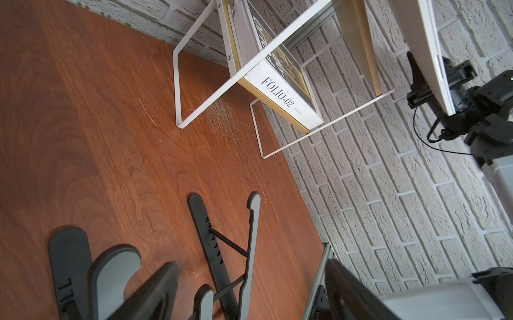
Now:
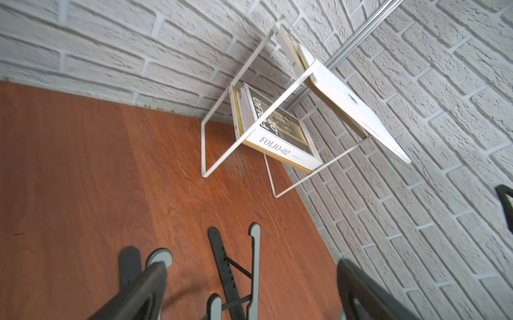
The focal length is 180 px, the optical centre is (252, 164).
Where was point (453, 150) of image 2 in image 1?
hidden
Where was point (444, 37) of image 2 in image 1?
out of view
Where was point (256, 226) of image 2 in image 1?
[257, 197]
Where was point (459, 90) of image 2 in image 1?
[479, 51]
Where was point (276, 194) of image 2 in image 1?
[263, 155]
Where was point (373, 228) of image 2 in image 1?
[355, 193]
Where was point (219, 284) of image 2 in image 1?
[203, 262]
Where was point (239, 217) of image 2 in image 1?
[225, 180]
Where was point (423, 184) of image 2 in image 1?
[414, 152]
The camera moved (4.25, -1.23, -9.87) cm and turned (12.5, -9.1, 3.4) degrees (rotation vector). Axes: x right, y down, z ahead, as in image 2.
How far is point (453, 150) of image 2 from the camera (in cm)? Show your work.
Same point in image 1: hidden, so can't triangulate
Depth ≈ 53.1 cm
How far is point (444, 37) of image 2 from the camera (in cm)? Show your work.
Same point in image 1: out of view, so can't triangulate
Depth ≈ 52.9 cm
